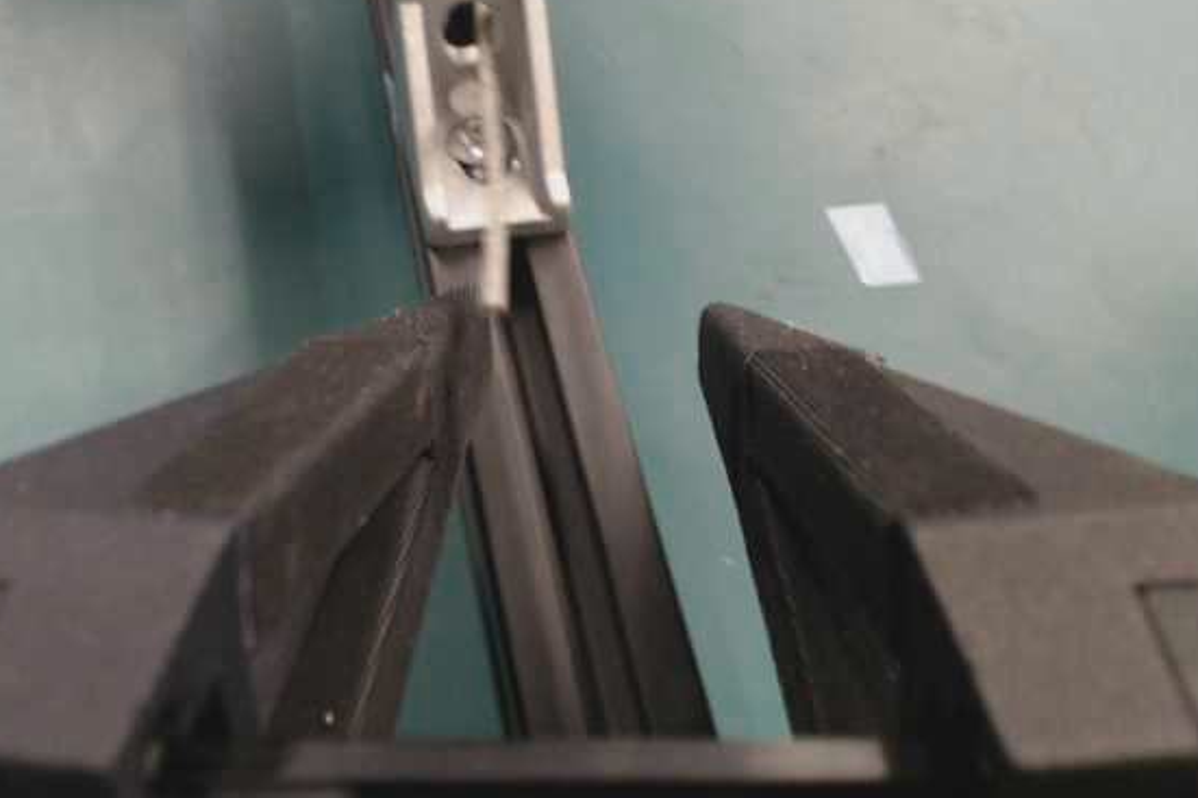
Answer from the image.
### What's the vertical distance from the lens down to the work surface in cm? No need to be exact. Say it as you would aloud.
Seventeen centimetres

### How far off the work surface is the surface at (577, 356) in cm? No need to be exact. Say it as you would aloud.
Four centimetres

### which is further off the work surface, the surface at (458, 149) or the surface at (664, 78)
The surface at (458, 149)

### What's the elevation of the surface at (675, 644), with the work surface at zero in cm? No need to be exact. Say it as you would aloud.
Four centimetres

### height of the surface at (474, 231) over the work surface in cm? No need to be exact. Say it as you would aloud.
Four centimetres

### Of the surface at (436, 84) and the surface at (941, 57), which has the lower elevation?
The surface at (941, 57)

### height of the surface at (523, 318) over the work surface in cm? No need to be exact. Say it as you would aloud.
Three centimetres

